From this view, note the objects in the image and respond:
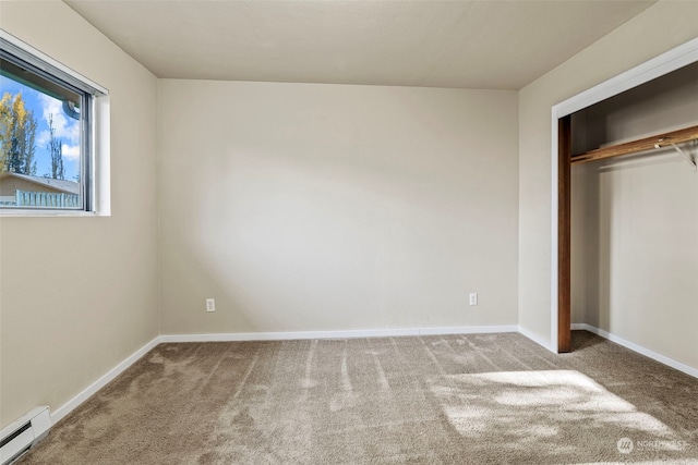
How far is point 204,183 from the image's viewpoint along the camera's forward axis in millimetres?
3193

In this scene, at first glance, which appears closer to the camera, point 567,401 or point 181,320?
point 567,401

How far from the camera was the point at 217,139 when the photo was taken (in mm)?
3189

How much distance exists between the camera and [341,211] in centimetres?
330

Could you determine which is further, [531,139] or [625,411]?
[531,139]

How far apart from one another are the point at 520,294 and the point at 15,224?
382 centimetres

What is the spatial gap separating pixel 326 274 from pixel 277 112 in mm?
1587

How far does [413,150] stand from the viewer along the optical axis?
11.0 ft

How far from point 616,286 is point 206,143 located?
13.1ft

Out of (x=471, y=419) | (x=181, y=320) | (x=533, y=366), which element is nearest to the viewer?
(x=471, y=419)

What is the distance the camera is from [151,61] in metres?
2.80

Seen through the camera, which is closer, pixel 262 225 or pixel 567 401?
pixel 567 401

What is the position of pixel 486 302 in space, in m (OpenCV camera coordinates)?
(1.37, 0.69, 3.46)

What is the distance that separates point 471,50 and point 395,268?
6.36 feet

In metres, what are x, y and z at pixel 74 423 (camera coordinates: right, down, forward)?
(-1.53, 1.07, 1.95)

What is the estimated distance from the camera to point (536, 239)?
3.21 m

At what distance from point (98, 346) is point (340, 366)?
1672 mm

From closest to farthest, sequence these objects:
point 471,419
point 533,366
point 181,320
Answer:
point 471,419
point 533,366
point 181,320

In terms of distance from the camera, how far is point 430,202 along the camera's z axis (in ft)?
11.1

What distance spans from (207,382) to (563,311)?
284 centimetres

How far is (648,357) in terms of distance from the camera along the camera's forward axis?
2.81 m

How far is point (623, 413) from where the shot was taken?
2000mm

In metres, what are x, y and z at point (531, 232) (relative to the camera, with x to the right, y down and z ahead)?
(1.72, 0.00, 3.27)
